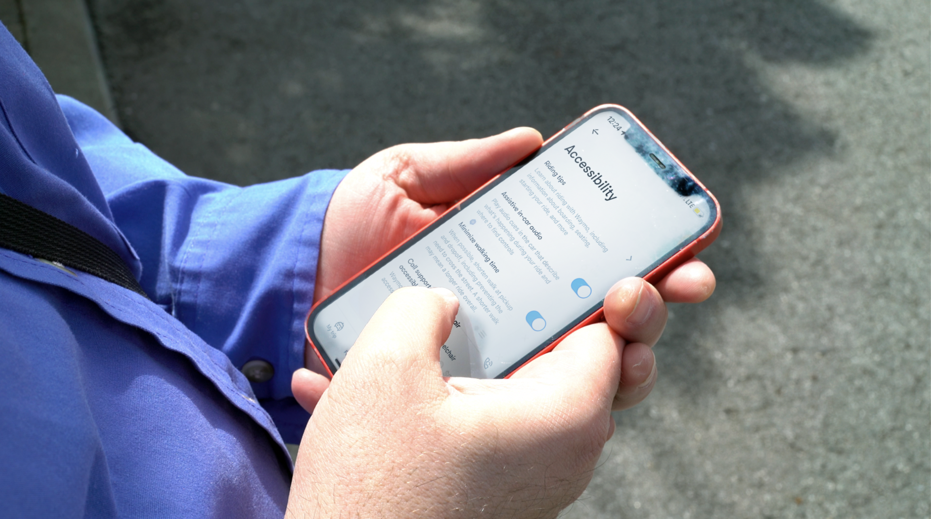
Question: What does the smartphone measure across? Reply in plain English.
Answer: roughly 5.8 cm

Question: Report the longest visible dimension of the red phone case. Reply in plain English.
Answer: Roughly 14.2 cm at its longest.

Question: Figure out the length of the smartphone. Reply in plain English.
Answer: Somewhere around 14.0 cm.

